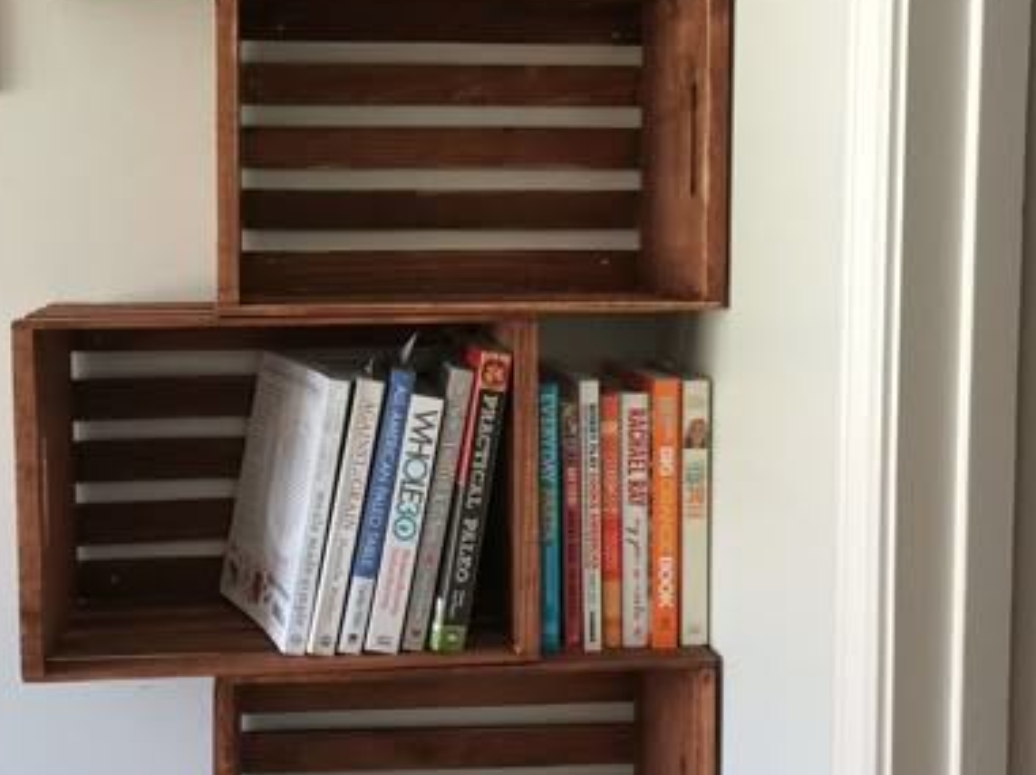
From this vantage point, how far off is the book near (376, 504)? ~5.8 feet
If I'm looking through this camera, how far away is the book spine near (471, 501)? ~5.9 feet
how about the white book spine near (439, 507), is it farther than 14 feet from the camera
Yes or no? No
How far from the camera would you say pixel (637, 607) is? ~6.1 feet
